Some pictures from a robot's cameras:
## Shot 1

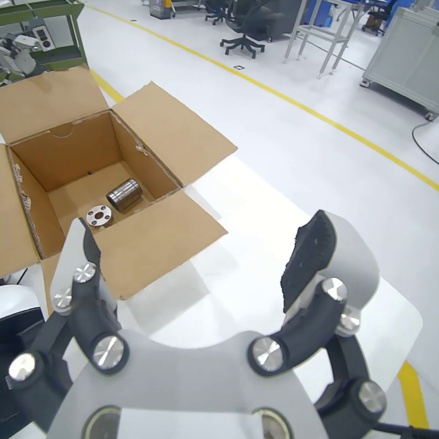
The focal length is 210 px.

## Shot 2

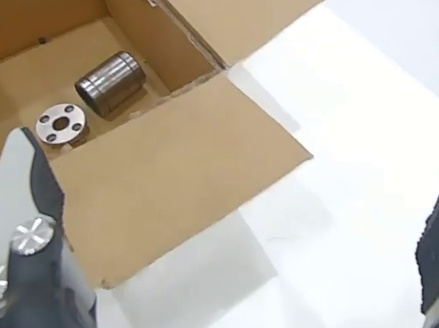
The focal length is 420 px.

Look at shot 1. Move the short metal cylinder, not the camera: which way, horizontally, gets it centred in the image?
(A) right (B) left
A
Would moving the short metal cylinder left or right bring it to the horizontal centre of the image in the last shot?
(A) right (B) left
A
